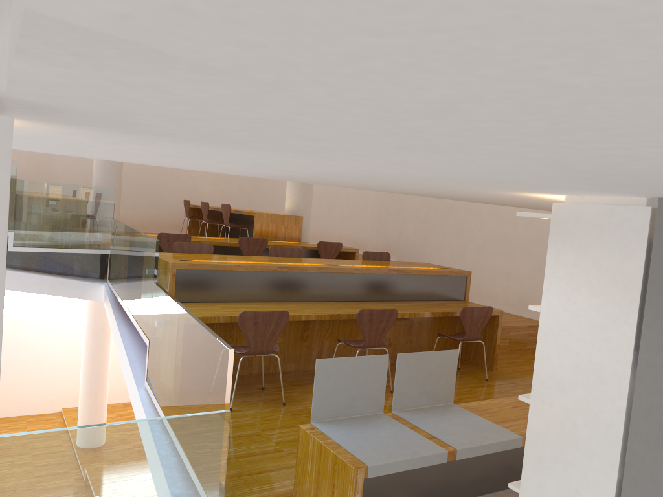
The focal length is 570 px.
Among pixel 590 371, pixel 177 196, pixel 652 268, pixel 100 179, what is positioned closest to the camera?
pixel 652 268

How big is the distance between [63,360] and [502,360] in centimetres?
803

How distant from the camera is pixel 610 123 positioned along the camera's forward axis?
0.63 metres

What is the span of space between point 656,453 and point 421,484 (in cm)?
191

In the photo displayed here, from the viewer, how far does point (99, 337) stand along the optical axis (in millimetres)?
8904

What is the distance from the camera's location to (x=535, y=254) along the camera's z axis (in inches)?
279

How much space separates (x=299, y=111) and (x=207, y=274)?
13.1 feet

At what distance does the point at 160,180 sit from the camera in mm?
11002

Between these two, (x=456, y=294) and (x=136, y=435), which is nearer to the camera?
(x=136, y=435)

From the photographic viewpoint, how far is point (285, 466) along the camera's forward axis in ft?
10.4

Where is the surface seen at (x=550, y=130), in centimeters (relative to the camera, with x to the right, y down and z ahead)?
(27, -14, 70)

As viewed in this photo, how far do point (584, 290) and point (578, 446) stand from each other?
51 centimetres

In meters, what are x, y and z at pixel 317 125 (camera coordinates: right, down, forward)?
(-0.02, -0.18, 0.83)

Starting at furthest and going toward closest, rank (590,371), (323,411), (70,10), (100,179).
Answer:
(100,179)
(323,411)
(590,371)
(70,10)

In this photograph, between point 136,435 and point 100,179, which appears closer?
point 136,435

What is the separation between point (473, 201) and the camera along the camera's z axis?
3.28 meters

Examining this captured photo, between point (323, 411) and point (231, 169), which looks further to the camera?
point (323, 411)

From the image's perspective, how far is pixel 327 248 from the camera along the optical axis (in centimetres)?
761

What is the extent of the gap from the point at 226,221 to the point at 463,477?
588 centimetres

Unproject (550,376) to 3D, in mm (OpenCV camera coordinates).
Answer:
(747, 437, 1963)

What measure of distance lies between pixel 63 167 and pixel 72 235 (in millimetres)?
3822

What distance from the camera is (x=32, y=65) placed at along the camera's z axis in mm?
590

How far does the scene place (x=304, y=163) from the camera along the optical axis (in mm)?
1576
